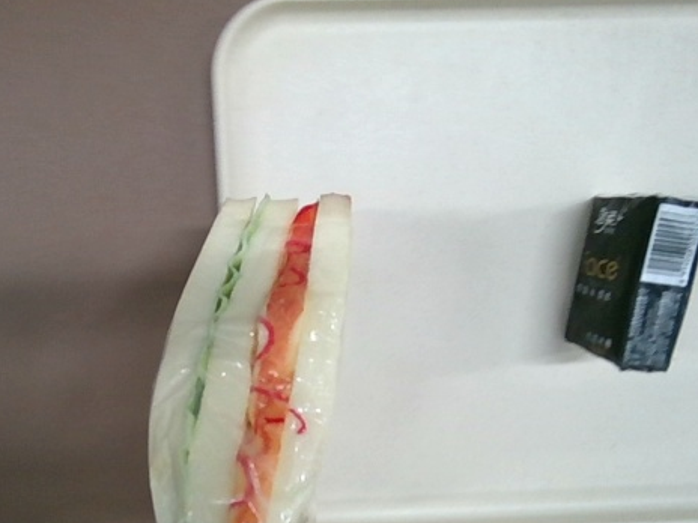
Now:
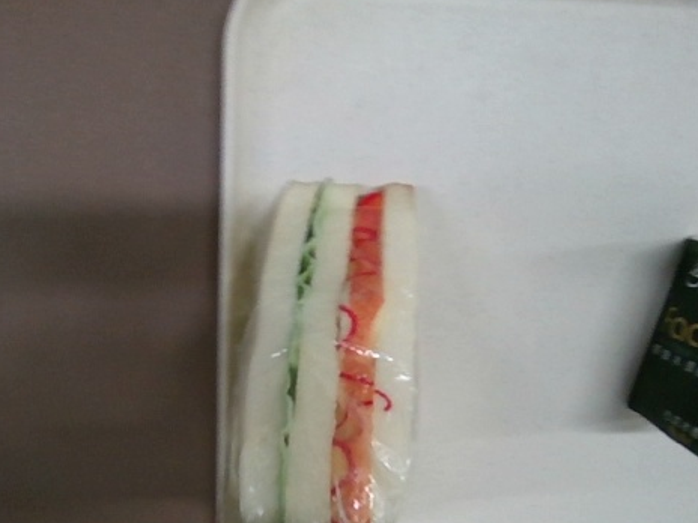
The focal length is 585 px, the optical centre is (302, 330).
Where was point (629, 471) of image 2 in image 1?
[575, 395]
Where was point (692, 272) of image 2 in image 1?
[596, 221]
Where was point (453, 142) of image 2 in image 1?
[398, 135]
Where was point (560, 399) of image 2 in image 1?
[509, 337]
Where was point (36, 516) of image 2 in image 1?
[85, 471]
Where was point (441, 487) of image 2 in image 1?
[419, 421]
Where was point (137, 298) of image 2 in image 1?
[158, 280]
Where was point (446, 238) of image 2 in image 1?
[400, 212]
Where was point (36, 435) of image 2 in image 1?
[82, 401]
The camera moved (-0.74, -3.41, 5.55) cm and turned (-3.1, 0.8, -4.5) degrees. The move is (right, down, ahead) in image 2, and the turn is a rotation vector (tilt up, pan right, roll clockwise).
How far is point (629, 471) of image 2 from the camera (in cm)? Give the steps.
Same point in image 1: (575, 395)
Lens distortion: small
Without the rotation = (575, 395) rotated by (3.1, -0.8, 4.5) degrees = (559, 383)
Shift in y = 383 − 471 = -88 px
Pixels from centre = 383 − 330 = 53 px
Depth = (focal length × move down − pixels from centre × move ahead) / shift = (585 × (-3.41) − 53 × 5.55) / (-88) = (-1994.85 − 294.15) / (-88) = -2289 / (-88) = 26.0 cm
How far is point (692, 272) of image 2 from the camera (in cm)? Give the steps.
Same point in image 1: (596, 221)
Lens distortion: small
Without the rotation = (596, 221) rotated by (3.1, -0.8, 4.5) degrees = (598, 212)
Shift in x = 598 − 692 = -94 px
Pixels from centre = 598 − 302 = 296 px
Depth = (focal length × move right − pixels from centre × move ahead) / shift = (585 × (-0.74) − 296 × 5.55) / (-94) = (-432.9 − 1642.8) / (-94) = -2075.7 / (-94) = 22.1 cm
